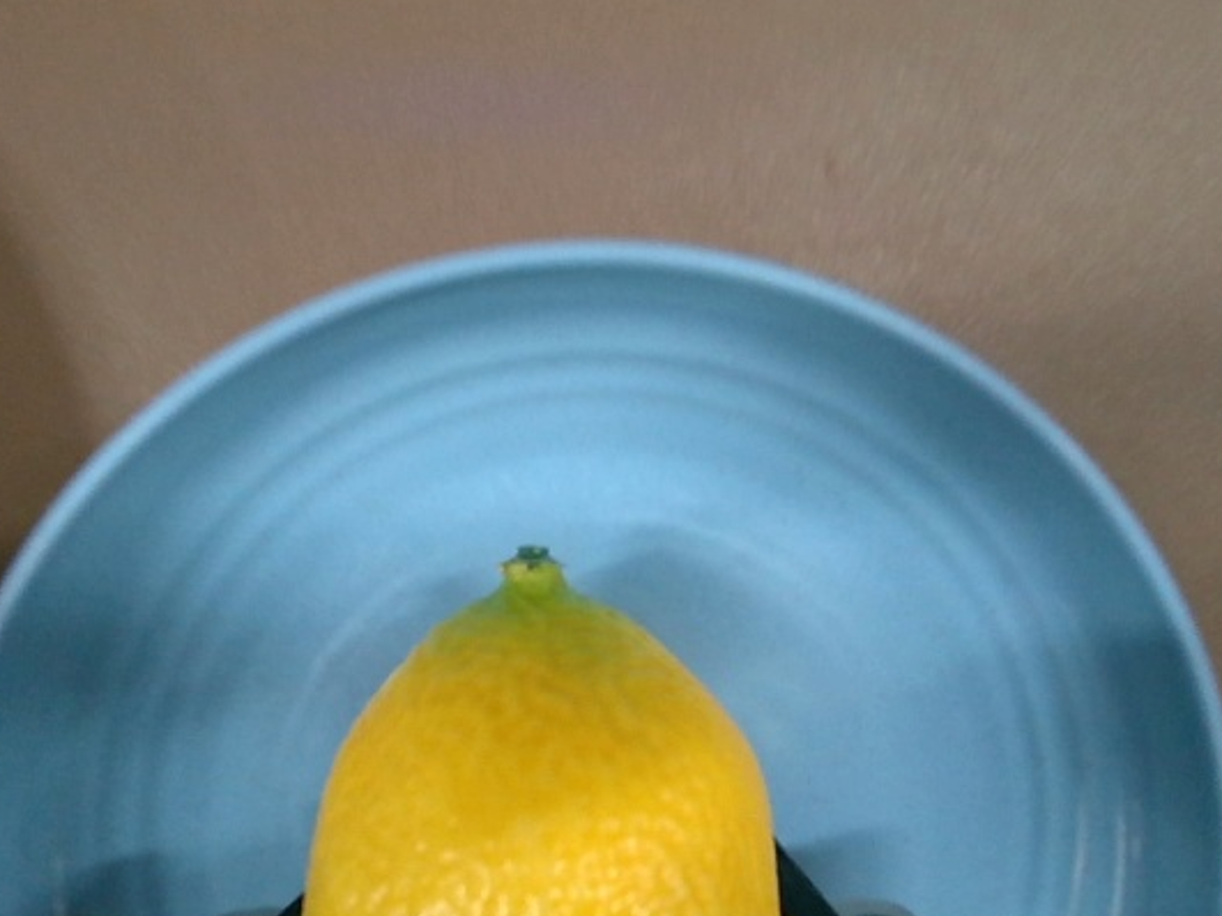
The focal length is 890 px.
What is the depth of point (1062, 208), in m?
0.15
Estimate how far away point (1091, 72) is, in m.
0.15
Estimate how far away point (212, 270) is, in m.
0.15
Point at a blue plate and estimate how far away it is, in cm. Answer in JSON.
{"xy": [942, 634], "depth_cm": 14.7}
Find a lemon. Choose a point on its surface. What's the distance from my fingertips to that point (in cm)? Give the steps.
Where the fingertips would meet: at (575, 836), depth ≈ 16.4 cm
Lemon: at (544, 875), depth ≈ 9.0 cm
Forward = object depth − fingertip depth = 9.0 − 16.4 = -7.4 cm
Right of the fingertips ≈ 0.2 cm
Down from the fingertips ≈ -2.3 cm
Straight-line distance = √(forward² + right² + down²) = √((-7.4)² + 0.2² + (-2.3)²) = 7.8 cm
